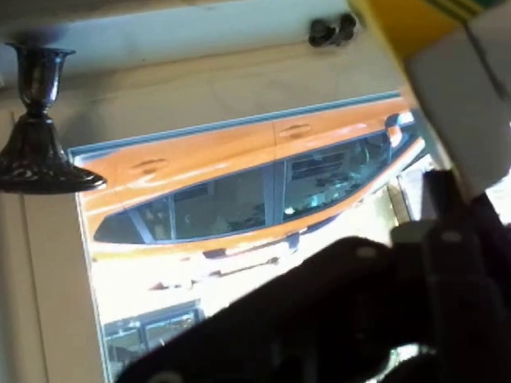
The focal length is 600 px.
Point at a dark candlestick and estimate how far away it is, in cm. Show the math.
Position in the image: (28, 132)
Opposite edges: (25, 194), (39, 44)
Apparent size = sqrt((39 - 25)**2 + (194 - 44)**2) = 151 px
Actual size ~ 9.8 cm
Depth = focal length * actual size / apparent size = 600 * 9.8 / 151 = 38.9 cm
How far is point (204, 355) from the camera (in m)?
0.091
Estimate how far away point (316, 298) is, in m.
0.105
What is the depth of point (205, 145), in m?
0.512
